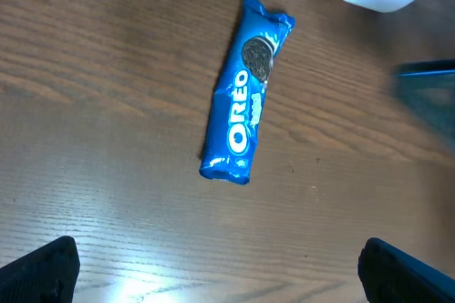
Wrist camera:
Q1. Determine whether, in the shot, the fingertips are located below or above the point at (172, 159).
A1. below

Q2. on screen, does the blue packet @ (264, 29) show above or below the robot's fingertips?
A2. above

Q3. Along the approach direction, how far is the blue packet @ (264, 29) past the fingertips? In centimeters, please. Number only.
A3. 26.3

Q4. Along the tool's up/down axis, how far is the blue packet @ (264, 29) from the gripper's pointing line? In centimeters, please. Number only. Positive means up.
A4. 4.9

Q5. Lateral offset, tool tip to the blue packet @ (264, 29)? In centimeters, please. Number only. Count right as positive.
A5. 4.9

